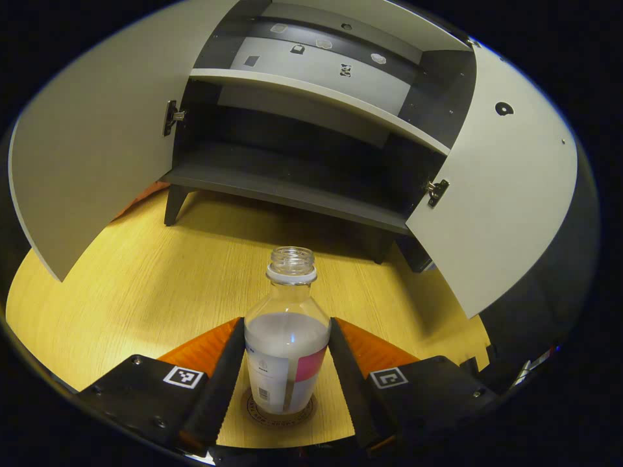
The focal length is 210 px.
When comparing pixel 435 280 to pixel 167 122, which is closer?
pixel 167 122

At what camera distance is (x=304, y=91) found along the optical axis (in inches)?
8.86

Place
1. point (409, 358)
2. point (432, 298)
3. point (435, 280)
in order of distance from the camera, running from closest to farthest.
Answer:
point (409, 358) → point (432, 298) → point (435, 280)

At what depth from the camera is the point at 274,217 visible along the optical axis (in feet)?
1.447

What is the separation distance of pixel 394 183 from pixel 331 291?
317mm

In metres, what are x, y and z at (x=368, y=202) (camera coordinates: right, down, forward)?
(0.112, -0.067, 0.388)

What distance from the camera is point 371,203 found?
1.279 ft

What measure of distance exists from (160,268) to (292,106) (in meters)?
0.499

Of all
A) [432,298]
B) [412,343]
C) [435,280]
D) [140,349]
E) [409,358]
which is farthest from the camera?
[435,280]

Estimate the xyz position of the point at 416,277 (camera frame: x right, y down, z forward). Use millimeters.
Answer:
(253, 117, 441)

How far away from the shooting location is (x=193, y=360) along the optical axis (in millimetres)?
74

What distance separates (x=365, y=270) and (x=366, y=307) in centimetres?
9.7

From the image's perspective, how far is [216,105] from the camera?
38.6cm

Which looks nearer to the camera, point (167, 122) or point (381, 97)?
point (167, 122)

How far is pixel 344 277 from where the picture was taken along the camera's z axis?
0.367 metres

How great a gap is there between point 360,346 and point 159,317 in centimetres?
24.0

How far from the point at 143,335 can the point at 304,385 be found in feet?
0.670

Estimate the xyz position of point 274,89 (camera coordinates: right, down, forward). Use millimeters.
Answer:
(-57, -307, 293)

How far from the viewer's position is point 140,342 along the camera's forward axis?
0.491ft

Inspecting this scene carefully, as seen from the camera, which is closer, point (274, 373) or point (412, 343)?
point (274, 373)

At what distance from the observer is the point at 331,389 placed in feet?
0.607

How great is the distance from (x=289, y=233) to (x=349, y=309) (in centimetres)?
20.1

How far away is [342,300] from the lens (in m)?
0.321
